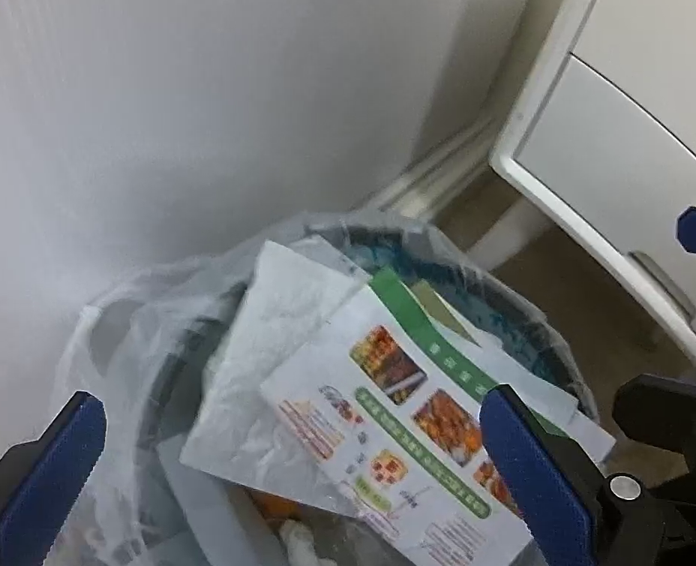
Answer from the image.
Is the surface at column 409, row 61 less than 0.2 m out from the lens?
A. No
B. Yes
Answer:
A. No
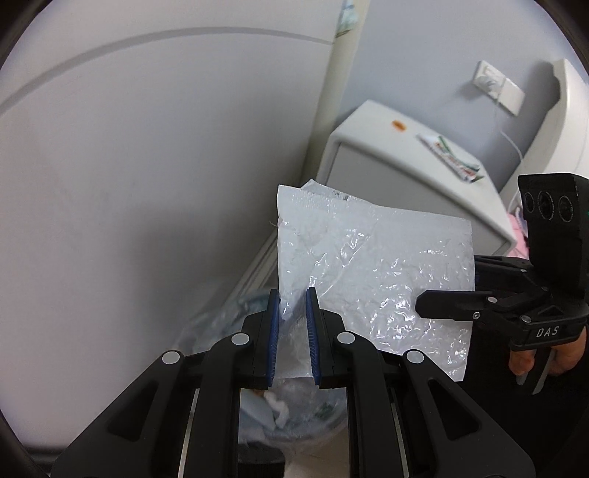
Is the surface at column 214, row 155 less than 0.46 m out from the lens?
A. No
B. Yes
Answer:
B. Yes
